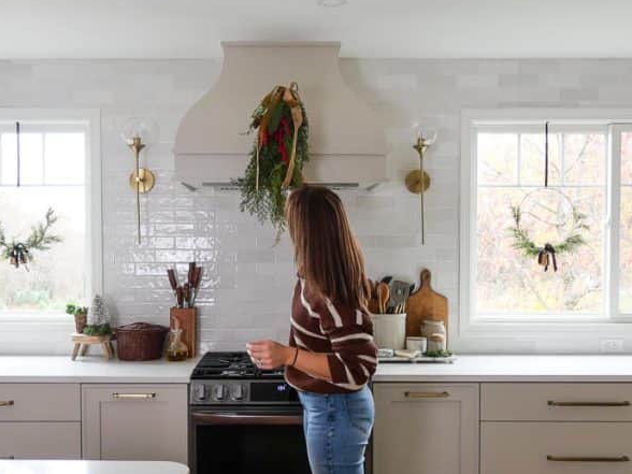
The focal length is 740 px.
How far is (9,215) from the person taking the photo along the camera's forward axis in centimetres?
388

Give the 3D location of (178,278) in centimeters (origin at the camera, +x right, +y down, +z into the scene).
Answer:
(-71, 22, 378)

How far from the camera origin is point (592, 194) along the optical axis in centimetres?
399

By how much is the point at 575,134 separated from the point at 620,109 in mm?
245

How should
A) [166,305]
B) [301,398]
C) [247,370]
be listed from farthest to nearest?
[166,305] > [247,370] > [301,398]

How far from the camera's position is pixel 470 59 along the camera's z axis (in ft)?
12.7

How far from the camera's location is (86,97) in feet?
12.5

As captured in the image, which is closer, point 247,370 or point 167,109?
point 247,370

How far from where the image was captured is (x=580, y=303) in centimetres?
396

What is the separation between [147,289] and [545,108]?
2240 millimetres

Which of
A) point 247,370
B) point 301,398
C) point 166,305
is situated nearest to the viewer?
point 301,398

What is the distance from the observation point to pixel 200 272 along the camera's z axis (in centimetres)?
375

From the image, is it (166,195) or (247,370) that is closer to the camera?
(247,370)

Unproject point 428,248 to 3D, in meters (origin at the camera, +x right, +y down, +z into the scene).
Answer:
(0.57, 0.06, 3.83)

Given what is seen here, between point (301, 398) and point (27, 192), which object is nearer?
point (301, 398)

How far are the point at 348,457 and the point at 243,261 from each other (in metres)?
1.52

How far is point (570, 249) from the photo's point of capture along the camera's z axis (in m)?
3.94

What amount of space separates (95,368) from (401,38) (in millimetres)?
2072

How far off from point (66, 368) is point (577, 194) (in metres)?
2.74

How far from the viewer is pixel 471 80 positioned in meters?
3.86

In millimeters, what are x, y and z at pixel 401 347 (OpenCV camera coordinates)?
(422, 551, 3662)

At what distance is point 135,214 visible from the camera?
3.78m

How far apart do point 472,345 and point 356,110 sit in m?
1.38
